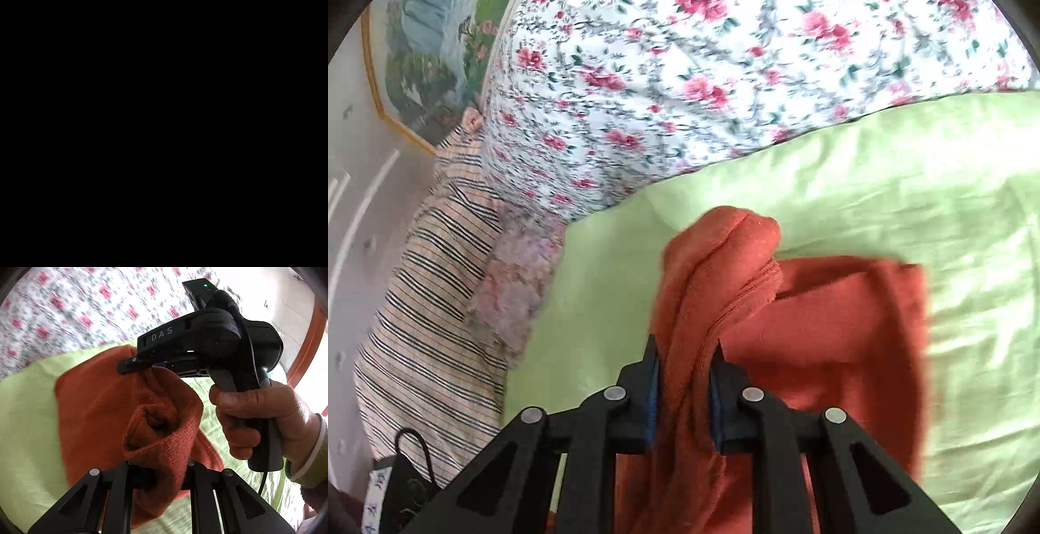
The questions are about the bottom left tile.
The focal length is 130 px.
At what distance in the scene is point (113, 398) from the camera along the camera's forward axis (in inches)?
5.26

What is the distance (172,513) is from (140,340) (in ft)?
0.743

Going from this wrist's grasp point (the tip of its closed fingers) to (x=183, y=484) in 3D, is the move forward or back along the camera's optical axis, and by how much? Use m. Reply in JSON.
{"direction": "back", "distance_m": 0.063}

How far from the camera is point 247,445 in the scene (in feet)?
0.270

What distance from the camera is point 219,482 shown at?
61 mm

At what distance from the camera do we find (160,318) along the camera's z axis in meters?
0.342

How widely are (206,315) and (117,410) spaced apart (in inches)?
4.65

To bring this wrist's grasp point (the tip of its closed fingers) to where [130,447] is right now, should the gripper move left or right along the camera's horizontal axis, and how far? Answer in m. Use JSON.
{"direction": "left", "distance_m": 0.022}

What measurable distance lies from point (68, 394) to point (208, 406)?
0.903 ft

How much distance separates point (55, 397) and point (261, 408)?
1.063 feet

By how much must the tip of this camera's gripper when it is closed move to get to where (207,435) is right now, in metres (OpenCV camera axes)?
(0.091, 0.026, 0.107)

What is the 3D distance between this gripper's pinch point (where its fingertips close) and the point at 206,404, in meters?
0.186

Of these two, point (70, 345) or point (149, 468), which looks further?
point (70, 345)

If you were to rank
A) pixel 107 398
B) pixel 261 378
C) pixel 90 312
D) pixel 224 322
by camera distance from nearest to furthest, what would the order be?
pixel 224 322
pixel 261 378
pixel 107 398
pixel 90 312

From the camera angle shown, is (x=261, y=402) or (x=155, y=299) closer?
(x=261, y=402)

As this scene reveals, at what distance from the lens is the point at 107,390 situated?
13.6cm

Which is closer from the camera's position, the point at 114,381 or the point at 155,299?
the point at 114,381

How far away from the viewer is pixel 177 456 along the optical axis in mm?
69

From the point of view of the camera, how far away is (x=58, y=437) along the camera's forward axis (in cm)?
18.4

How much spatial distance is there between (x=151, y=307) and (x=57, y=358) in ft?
1.051

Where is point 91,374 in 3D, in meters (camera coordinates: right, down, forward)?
(-0.094, -0.041, 0.150)

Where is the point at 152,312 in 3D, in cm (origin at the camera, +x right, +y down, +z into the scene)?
(-3.1, -28.6, 31.8)

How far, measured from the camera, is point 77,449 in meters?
0.119

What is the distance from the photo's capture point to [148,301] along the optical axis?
11.34 inches

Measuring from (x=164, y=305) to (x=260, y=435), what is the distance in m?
0.424

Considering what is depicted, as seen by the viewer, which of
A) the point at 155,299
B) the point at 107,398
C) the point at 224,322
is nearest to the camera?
the point at 224,322

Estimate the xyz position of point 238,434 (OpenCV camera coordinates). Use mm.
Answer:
(61, 24, 87)
